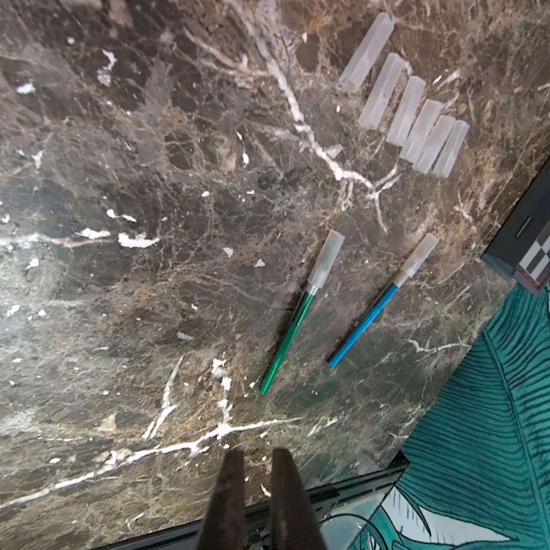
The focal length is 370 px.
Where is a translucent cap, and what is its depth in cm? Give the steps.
Pixel: (334, 240)
Endpoints: (312, 288), (338, 233)
Size in the image = √((338 − 312)² + (288 − 233)²) = 61 px
Real size ≈ 4.3 cm
Depth = focal length × real size / size in the image = 370 × 4.3 / 61 = 26.1 cm
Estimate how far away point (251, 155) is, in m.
0.208
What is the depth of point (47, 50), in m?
0.140
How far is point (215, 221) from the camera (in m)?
0.215
